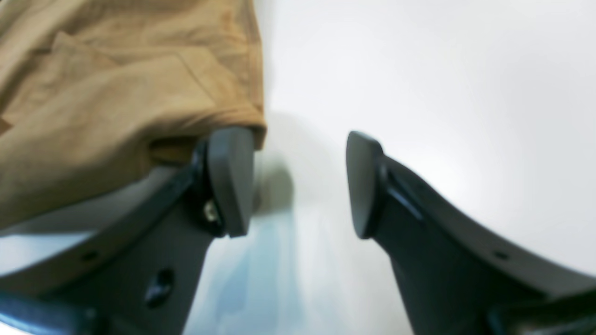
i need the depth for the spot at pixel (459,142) 16 centimeters
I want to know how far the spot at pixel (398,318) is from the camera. 14 centimeters
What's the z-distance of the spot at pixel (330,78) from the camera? 17 centimeters
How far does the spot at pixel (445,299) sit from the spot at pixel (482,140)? 14 centimeters
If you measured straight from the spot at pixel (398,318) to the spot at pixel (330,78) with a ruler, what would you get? 15 centimeters
